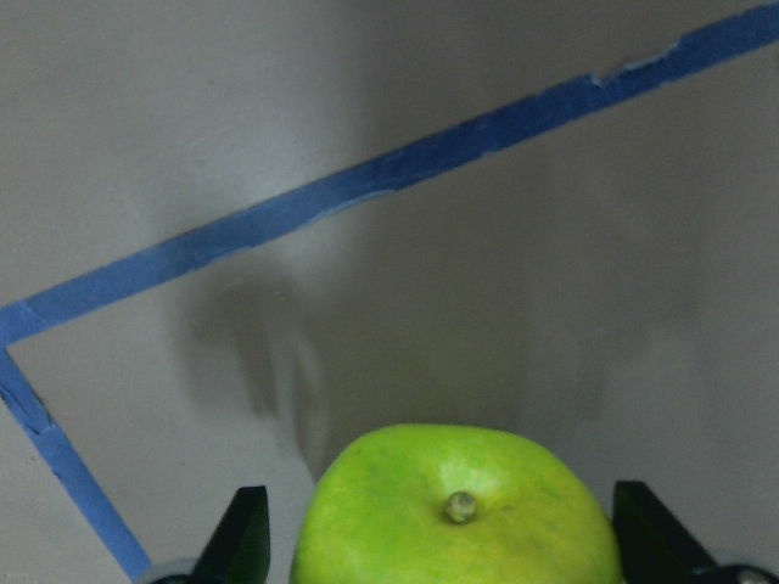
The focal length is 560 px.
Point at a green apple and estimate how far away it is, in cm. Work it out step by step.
Pixel: (422, 504)
Opposite edges: (310, 504), (598, 504)
Size in pixels = 598 - 310 = 288 px
Physical size ≈ 6.9 cm
Distance from the camera = focal length * physical size / size in pixels = 560 * 6.9 / 288 = 13.4 cm
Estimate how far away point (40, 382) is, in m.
0.16
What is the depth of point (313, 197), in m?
0.15
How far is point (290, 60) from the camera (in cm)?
14.0
